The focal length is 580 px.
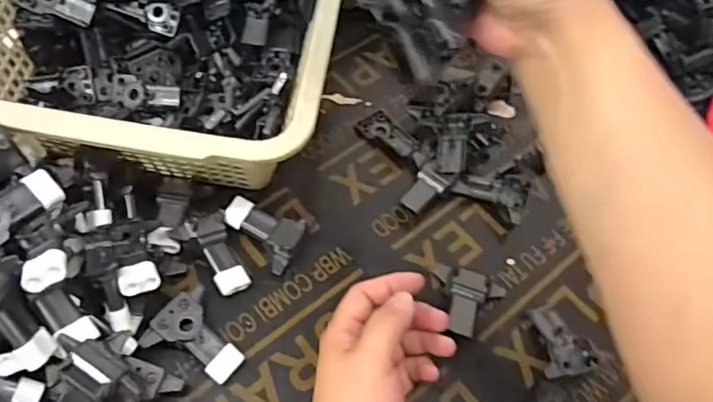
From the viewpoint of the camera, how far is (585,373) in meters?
0.439

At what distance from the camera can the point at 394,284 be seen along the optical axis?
401mm

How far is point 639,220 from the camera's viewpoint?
0.950 feet

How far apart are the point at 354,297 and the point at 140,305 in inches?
5.87

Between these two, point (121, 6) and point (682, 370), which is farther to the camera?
point (121, 6)

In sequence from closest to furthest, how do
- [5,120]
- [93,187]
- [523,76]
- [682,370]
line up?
[682,370], [523,76], [5,120], [93,187]

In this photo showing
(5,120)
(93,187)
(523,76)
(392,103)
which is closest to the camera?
(523,76)

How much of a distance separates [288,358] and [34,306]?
0.174 metres

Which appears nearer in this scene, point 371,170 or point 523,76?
point 523,76

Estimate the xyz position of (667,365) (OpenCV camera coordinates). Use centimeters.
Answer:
(14.8, 7.9, 28.5)

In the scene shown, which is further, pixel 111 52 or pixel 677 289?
pixel 111 52

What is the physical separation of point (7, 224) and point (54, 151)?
114mm

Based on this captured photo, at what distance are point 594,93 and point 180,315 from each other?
0.300m

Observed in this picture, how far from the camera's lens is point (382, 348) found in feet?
1.141

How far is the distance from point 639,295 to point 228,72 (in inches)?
13.78

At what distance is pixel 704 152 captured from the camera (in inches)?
11.38

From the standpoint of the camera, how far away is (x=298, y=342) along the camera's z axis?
0.427 m

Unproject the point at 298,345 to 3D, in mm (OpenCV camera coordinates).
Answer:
(-43, 107, 426)

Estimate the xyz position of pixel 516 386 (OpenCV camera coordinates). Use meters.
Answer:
(0.117, 0.135, 0.430)

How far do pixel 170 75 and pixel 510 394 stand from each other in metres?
0.389

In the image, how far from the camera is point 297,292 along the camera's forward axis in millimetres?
452

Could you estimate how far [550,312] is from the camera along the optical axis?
0.461 metres

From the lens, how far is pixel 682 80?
60.2 centimetres
